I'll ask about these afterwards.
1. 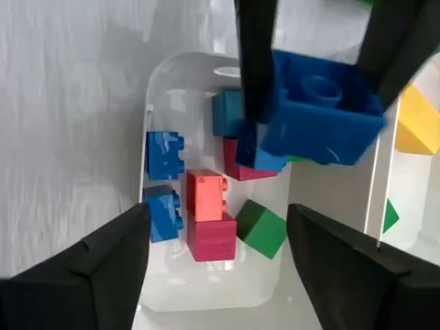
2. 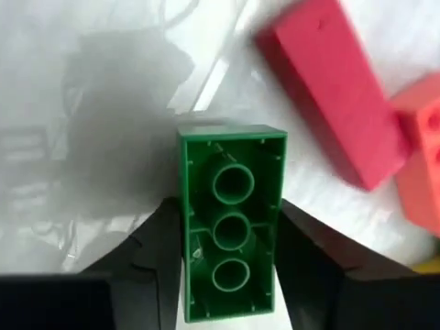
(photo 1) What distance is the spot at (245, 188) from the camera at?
The spot at (245, 188) sits about 251 mm away.
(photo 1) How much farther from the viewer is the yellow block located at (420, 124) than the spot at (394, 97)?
By about 156 mm.
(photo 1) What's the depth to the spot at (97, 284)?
Close to 58 mm.
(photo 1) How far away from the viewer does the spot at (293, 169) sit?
Depth: 258 mm.
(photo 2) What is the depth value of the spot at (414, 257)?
About 164 mm from the camera.
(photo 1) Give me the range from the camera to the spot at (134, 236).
79 mm or so.
